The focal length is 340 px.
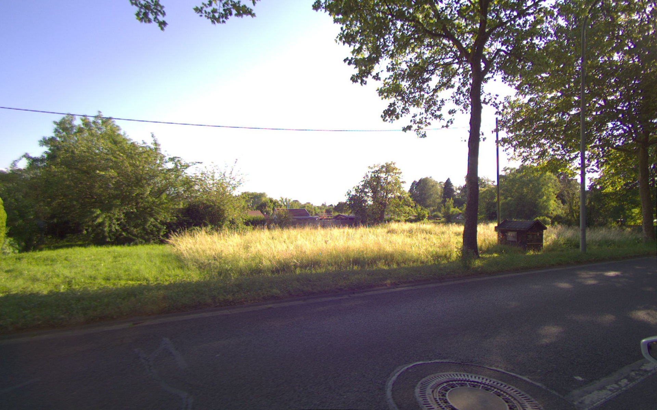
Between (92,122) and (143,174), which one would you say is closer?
(143,174)

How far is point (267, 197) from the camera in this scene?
59.0m

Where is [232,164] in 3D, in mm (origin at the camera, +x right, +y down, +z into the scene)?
(-9958, -4184, 33980)

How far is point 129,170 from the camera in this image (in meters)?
24.9

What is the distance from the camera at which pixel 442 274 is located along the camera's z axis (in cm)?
755

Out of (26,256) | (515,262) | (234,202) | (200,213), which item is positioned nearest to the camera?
(515,262)

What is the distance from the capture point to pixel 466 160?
10897 millimetres

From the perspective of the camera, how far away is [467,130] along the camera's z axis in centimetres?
1065

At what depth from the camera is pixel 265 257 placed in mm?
15248

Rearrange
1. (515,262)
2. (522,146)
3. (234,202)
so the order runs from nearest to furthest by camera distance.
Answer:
1. (515,262)
2. (522,146)
3. (234,202)

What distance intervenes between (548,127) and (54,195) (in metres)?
33.4

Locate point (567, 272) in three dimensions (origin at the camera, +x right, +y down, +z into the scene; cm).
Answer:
(592, 157, 845)

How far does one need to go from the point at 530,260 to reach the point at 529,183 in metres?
73.5

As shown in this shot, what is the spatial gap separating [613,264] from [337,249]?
34.3ft

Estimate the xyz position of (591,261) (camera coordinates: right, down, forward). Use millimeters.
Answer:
(7921, 1582, 10240)

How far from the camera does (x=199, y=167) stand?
33.3 m

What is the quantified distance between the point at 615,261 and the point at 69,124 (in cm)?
4069

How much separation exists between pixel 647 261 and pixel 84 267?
64.8 ft

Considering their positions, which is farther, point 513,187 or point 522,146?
point 513,187

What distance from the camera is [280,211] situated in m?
44.8

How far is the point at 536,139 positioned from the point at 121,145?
27.9 metres

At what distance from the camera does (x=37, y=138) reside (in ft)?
102

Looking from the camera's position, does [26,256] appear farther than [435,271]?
Yes
